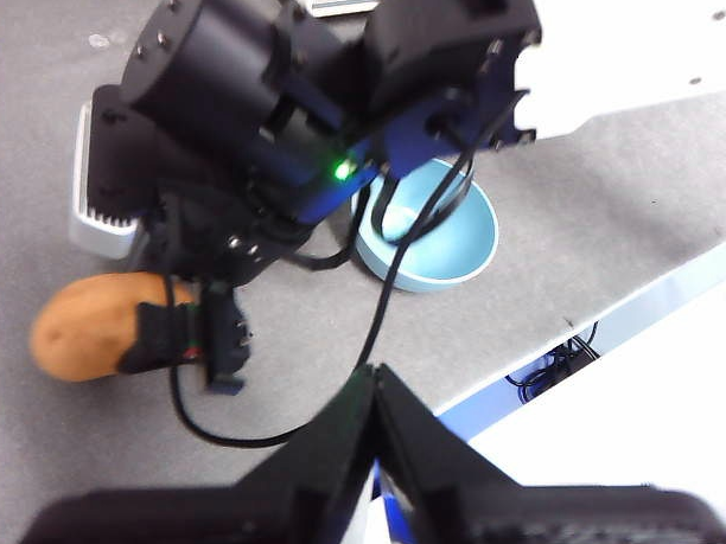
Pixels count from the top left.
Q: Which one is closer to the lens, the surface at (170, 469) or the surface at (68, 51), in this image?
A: That's the surface at (170, 469).
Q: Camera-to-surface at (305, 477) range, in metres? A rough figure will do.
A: About 0.08 m.
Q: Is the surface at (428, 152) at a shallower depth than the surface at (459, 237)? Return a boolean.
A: true
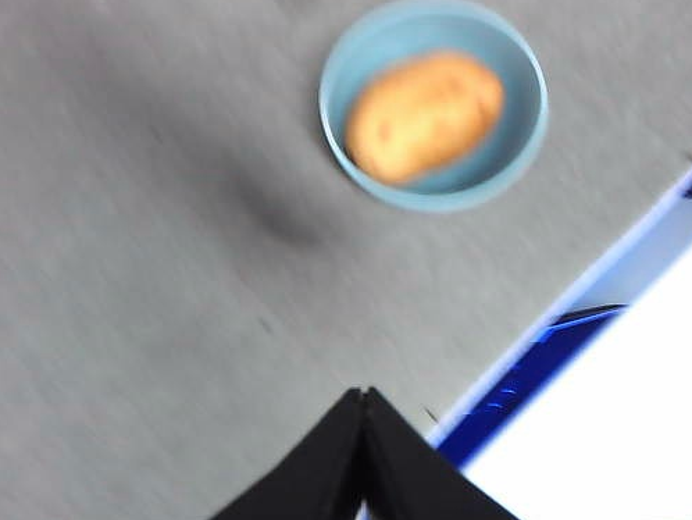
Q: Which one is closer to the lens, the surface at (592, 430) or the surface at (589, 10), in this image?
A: That's the surface at (592, 430).
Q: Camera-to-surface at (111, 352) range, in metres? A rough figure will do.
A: About 0.38 m.
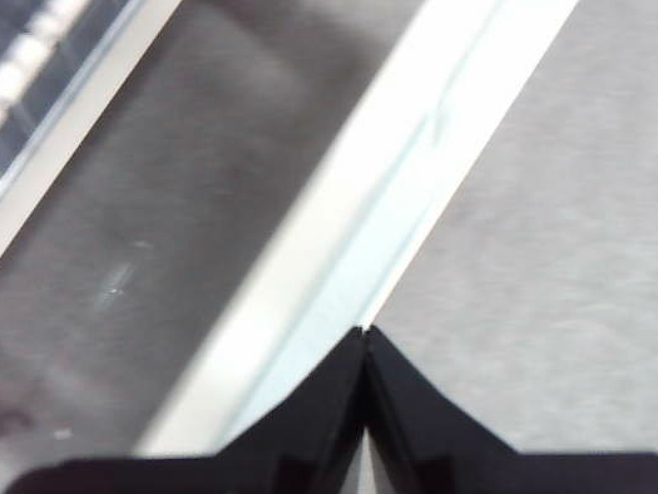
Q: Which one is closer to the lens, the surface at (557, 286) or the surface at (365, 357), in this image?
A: That's the surface at (365, 357).
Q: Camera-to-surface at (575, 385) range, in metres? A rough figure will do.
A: About 0.24 m.
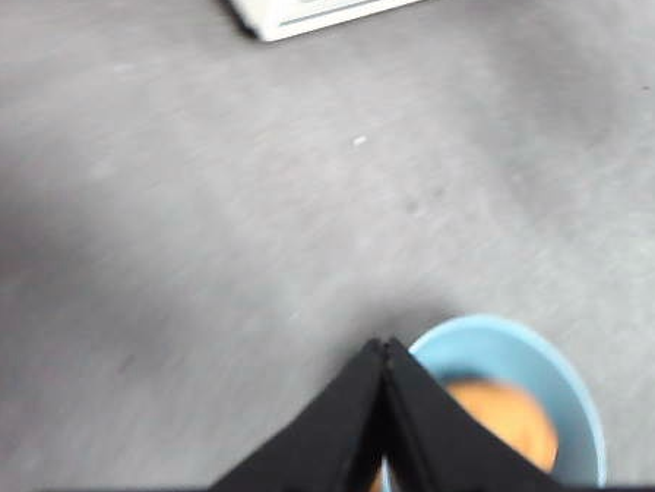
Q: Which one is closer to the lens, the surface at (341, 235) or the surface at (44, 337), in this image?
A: That's the surface at (44, 337).
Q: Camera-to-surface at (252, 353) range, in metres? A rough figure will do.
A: About 0.36 m.
